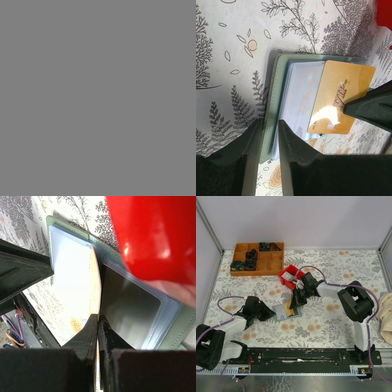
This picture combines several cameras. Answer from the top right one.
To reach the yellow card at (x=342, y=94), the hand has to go right.
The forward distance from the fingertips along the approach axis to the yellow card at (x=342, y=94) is 0.042m.
